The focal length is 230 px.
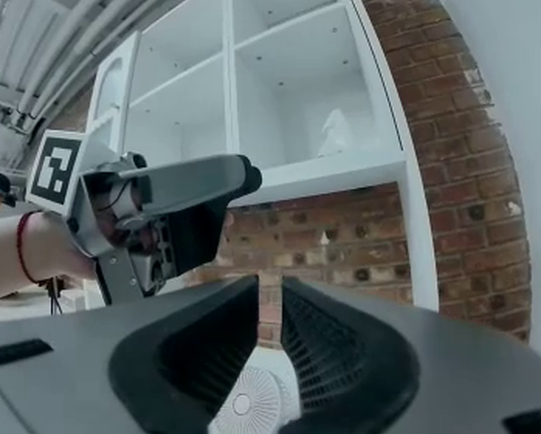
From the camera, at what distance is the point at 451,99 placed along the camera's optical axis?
1.566 feet

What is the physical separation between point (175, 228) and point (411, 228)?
0.372 metres

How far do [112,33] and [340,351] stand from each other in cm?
195.9

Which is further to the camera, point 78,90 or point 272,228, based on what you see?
point 78,90

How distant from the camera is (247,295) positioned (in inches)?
4.16

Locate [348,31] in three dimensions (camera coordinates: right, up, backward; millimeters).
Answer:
(169, 385, -382)

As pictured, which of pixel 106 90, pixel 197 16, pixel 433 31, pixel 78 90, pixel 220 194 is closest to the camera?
pixel 220 194

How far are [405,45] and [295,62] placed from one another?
365 mm

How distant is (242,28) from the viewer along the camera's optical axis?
1.533 ft

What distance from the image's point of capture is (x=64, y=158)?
0.141 meters

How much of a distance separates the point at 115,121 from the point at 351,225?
0.770m

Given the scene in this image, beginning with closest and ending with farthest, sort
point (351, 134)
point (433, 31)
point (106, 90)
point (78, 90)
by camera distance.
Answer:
1. point (351, 134)
2. point (433, 31)
3. point (106, 90)
4. point (78, 90)

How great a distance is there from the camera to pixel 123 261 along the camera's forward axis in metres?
0.164

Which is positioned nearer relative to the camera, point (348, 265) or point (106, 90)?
point (348, 265)

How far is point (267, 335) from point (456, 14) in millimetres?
1141

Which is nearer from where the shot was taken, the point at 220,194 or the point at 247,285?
the point at 247,285

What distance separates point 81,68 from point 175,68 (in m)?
1.378

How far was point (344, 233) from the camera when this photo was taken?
24.94 inches

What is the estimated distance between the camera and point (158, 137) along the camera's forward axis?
0.719 m

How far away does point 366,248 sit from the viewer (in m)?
0.608

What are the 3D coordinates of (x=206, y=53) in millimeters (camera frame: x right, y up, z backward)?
(-258, 635, -758)

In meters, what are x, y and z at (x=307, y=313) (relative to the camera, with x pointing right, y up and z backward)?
(0.015, -0.041, -0.097)

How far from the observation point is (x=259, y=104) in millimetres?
512
